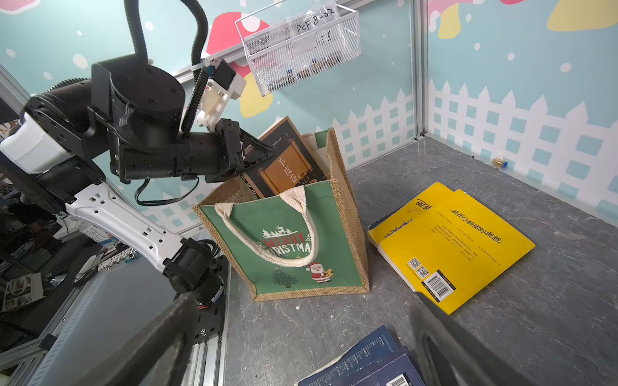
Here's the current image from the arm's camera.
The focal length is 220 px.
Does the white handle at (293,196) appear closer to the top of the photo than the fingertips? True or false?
True.

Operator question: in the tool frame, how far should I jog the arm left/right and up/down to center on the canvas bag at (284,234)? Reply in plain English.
The alignment correction needed for the canvas bag at (284,234) in the gripper's frame is 34 mm left and 134 mm down.

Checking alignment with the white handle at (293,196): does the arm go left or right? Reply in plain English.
The white handle at (293,196) is positioned to the gripper's left.

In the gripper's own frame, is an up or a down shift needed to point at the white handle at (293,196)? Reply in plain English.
In the tool frame, pointing straight at the white handle at (293,196) requires the gripper to move down.

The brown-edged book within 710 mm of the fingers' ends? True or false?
true

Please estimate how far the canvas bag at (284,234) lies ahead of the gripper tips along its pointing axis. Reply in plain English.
The approach depth from the fingertips to the canvas bag is about 221 mm.

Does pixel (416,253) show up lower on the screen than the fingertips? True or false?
False.

